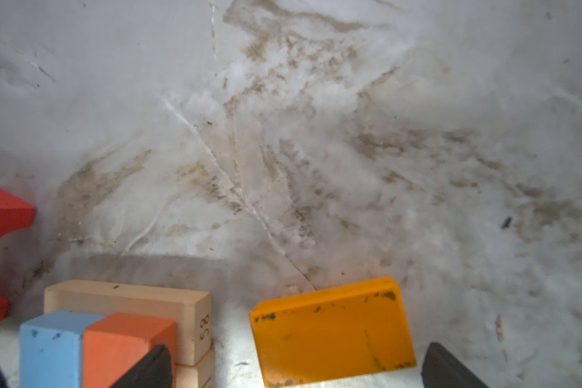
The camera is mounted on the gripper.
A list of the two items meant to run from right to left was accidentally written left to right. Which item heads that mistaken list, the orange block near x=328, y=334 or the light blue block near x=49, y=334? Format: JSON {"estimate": "the light blue block"}
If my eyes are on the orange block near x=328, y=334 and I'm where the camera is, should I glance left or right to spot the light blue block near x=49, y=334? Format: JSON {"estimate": "left"}
